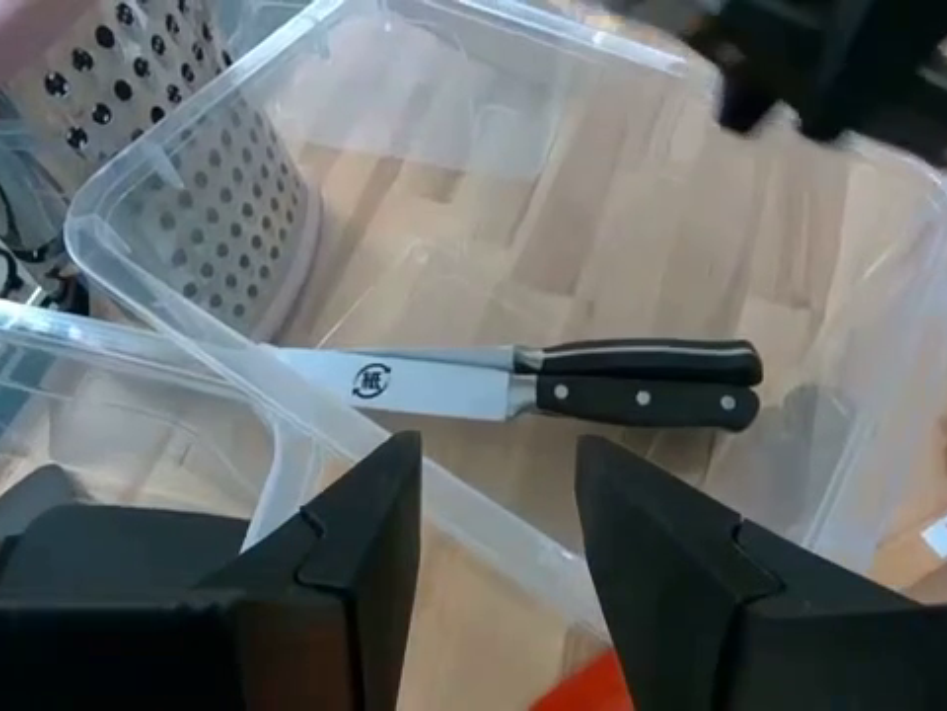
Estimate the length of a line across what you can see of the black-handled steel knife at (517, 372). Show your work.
Actual span ≈ 3.2 cm
Edges: (516, 416), (518, 347)
Span in pixels = √((518 - 516)² + (416 - 347)²) = 69 px
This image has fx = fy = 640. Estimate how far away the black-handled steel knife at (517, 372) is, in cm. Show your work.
Distance from the camera = focal length × actual span / span in pixels = 640 × 3.2 / 69 = 29.7 cm
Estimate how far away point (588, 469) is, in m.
0.094
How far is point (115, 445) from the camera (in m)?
0.348
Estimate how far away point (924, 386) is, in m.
0.166
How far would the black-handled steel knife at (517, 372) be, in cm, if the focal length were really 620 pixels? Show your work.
Distance from the camera = focal length × actual span / span in pixels = 620 × 3.2 / 69 = 28.8 cm
